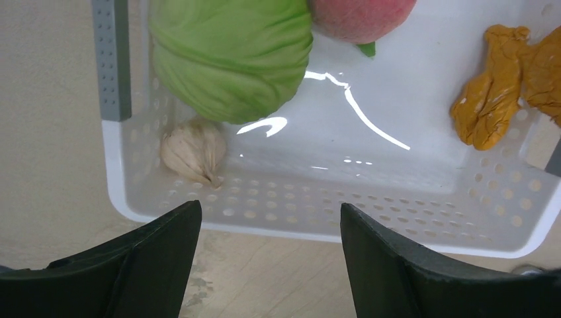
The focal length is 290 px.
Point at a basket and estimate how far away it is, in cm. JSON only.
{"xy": [359, 146], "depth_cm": 25.8}
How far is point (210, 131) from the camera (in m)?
0.214
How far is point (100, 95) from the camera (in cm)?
15.6
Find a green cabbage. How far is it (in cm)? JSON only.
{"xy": [232, 44], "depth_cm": 14.8}
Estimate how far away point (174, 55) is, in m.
0.157
